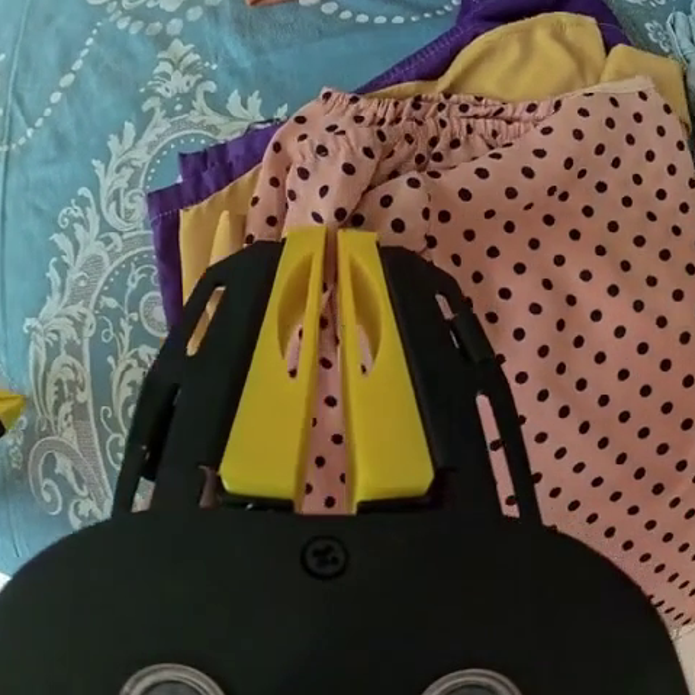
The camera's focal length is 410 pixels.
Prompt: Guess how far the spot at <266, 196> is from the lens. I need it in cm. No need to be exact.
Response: 26 cm

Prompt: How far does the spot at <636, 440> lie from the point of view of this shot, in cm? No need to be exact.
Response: 22 cm

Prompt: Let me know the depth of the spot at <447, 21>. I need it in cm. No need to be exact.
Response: 29 cm

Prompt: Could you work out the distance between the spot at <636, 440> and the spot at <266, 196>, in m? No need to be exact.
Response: 0.30 m

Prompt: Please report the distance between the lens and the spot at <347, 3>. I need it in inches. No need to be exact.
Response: 12 in

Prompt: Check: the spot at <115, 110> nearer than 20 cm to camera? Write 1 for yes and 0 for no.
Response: 0

